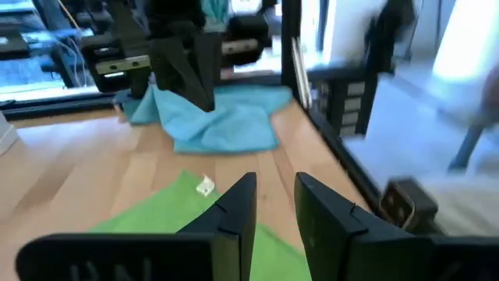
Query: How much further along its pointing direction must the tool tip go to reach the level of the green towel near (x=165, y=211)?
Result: 18.4 cm
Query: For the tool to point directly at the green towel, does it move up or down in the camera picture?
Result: down
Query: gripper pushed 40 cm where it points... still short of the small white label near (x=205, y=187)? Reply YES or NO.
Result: NO
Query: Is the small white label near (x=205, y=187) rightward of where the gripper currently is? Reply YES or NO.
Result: NO
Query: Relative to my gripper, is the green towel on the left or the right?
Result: left
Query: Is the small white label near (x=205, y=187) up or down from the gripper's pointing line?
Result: down
